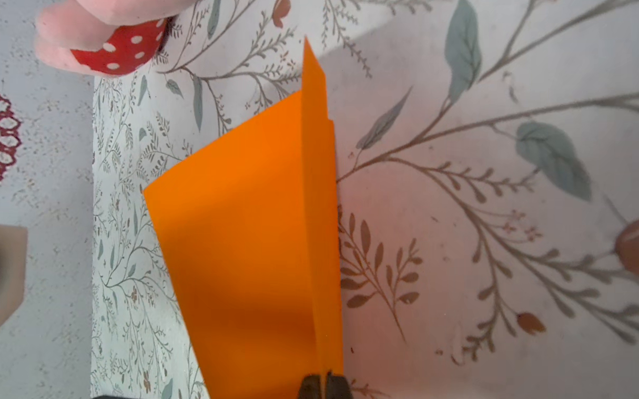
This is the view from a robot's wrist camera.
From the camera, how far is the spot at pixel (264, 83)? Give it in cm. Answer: I'd say 18.4 centimetres.
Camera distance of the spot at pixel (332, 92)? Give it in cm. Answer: That's 14.6 centimetres.
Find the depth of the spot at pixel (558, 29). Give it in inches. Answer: 3.4 inches from the camera.
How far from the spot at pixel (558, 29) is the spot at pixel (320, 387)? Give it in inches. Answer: Looks like 4.0 inches.
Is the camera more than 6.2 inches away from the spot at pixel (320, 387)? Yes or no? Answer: no
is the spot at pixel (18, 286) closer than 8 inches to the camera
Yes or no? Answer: yes
